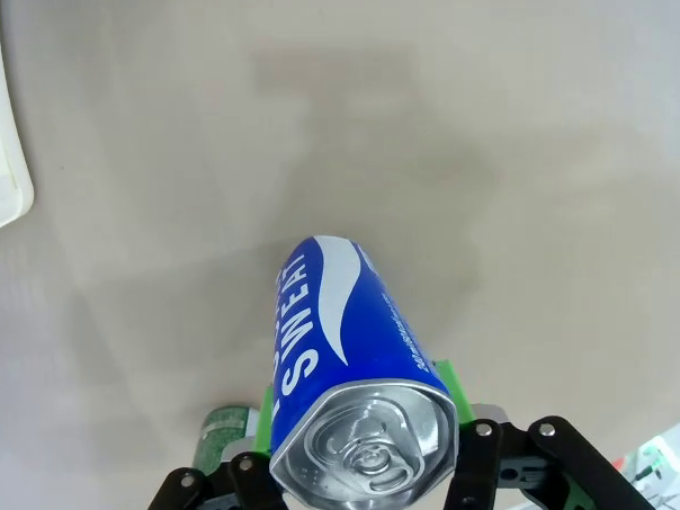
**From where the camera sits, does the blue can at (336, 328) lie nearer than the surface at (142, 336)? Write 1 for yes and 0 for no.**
1

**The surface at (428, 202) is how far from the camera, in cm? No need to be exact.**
21 cm

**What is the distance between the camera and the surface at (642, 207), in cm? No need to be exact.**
24 cm

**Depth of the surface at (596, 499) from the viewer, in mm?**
76 mm

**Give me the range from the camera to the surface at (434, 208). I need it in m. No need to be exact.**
0.21 m

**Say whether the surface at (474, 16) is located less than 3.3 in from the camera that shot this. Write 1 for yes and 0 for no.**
0

